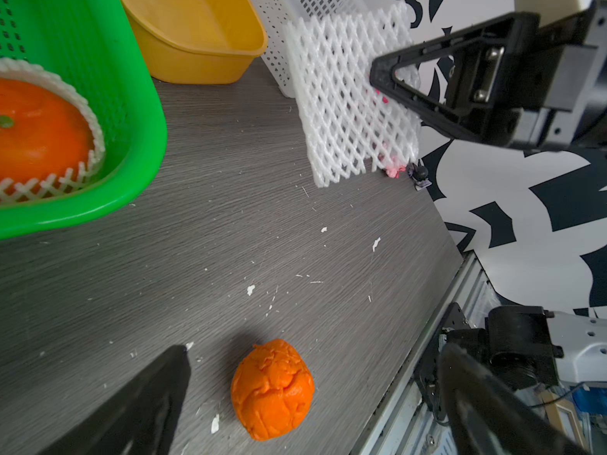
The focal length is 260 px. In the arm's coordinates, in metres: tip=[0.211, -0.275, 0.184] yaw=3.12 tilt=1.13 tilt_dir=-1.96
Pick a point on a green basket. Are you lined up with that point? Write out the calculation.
Green basket: pixel (67, 31)
Where the gripper would land, going straight down: (182, 370)
Gap right in the picture: about -0.150 m
Gap up in the picture: about 0.209 m
Picture right, in the arm's axes = (cos(yaw), sin(yaw)) = (cos(3.12), sin(3.12)) = (-1.000, 0.022)
Picture up, in the arm's axes = (-sin(yaw), cos(yaw)) = (-0.022, -1.000)
Move = gap right * picture right + gap up * picture up = -0.150 * (-1.000, 0.022) + 0.209 * (-0.022, -1.000) = (0.145, -0.212) m
Goal = tip + move = (0.211, -0.275) + (0.145, -0.212) = (0.356, -0.487) m
Length of the move = sqrt(0.145^2 + (-0.212)^2) = 0.257 m
Lined up (within 0.02 m)? 0.257 >= 0.02, so no
